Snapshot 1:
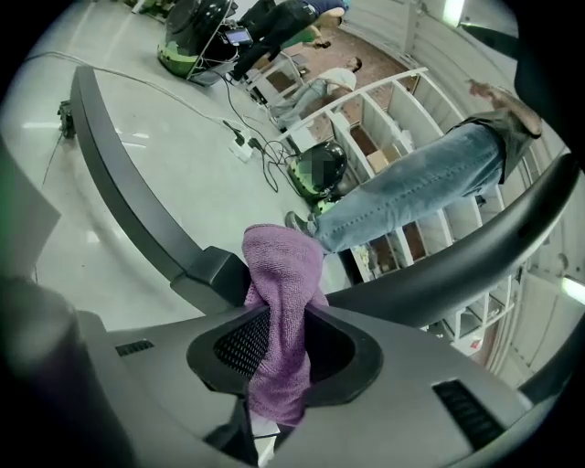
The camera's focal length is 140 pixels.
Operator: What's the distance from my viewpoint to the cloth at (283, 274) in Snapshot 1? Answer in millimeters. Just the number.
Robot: 104
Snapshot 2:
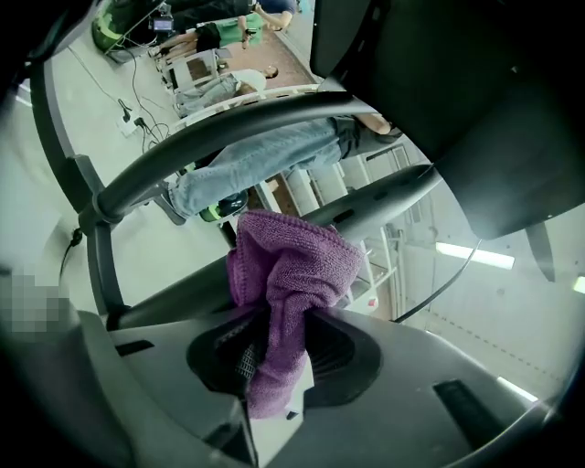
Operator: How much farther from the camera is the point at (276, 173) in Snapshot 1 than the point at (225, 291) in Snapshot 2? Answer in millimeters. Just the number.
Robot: 651
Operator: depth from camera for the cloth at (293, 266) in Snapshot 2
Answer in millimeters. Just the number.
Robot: 90
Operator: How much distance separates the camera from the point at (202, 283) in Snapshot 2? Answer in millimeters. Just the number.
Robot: 106
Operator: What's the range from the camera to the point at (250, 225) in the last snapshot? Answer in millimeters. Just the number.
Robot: 96
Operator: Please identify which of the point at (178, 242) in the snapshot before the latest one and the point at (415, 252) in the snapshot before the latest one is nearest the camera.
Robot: point at (178, 242) in the snapshot before the latest one
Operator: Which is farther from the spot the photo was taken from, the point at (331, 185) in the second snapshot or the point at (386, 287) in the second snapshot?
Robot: point at (386, 287) in the second snapshot
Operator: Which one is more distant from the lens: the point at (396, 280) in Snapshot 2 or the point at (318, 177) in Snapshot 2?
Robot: point at (396, 280) in Snapshot 2
